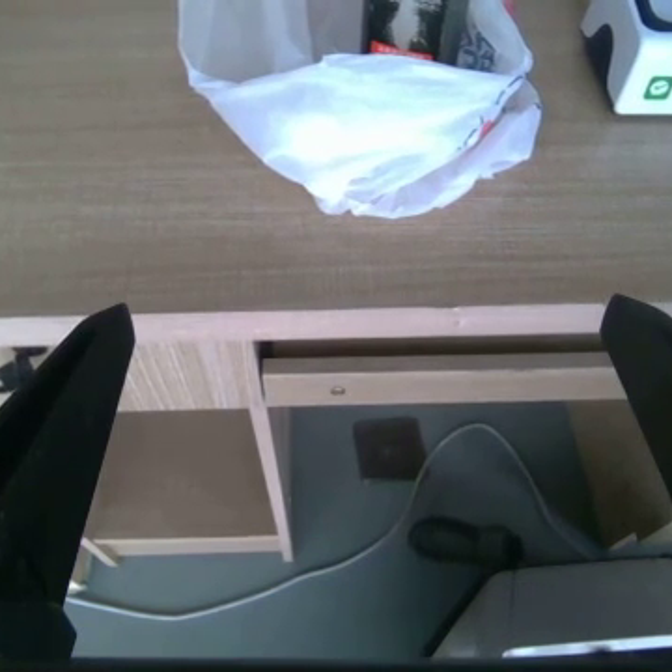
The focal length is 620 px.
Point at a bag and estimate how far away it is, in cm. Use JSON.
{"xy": [385, 129], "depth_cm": 33.5}
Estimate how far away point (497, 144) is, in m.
0.36
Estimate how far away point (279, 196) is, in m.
0.39
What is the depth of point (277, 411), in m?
0.58
